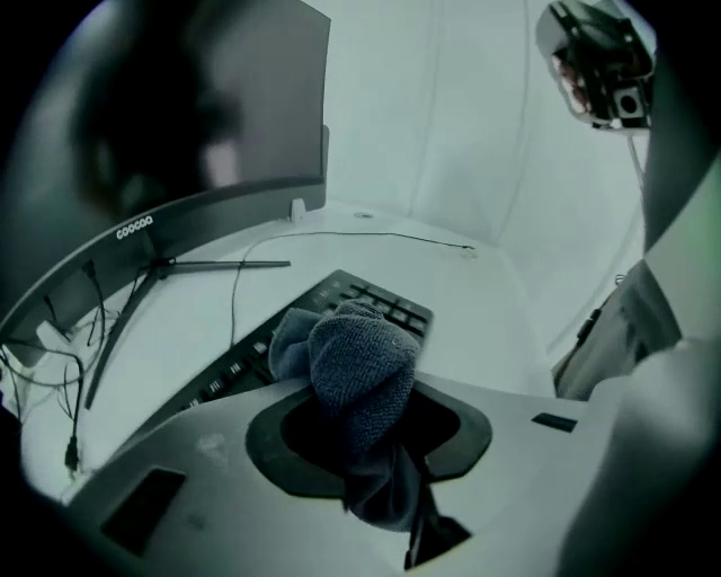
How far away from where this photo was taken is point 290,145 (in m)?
0.213

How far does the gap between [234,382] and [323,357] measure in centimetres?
8.0

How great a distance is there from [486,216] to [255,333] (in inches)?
24.62

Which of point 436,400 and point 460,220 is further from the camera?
point 460,220

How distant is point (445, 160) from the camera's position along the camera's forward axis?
421 mm

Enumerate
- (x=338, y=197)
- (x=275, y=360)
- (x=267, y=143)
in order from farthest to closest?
1. (x=338, y=197)
2. (x=267, y=143)
3. (x=275, y=360)

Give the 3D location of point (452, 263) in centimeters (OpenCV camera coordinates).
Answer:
(18.1, -4.9, 31.8)

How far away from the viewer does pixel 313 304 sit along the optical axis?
0.164 m

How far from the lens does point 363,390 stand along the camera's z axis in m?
0.067

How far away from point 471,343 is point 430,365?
0.206 ft

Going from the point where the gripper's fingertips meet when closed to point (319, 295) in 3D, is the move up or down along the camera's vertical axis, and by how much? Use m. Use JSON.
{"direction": "up", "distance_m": 0.044}

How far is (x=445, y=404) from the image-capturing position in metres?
0.061

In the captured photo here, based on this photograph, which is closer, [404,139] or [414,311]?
[414,311]

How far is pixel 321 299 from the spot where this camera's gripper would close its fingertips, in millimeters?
89

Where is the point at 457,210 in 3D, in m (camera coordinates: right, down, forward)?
(0.306, -0.247, 0.476)

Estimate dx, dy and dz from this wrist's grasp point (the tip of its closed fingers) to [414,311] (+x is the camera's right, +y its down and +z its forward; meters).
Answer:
(0.046, -0.028, 0.063)

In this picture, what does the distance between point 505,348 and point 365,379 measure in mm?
191

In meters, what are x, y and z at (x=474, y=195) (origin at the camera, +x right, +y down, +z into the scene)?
(0.345, -0.282, 0.429)

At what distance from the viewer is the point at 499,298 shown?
0.782ft

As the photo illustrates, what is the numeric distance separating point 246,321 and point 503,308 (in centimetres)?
34.3

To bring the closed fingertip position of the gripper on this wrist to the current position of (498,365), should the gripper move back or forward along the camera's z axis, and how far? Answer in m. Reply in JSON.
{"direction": "forward", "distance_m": 0.031}

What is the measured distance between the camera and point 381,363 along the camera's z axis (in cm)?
7.0

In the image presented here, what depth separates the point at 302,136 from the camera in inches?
8.69

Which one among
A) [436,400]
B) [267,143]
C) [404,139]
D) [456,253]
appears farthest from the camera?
[404,139]

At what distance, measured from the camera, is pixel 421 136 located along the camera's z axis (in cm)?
41.5

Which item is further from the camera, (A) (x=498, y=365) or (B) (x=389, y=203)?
(B) (x=389, y=203)

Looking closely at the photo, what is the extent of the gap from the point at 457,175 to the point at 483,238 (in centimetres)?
21.6
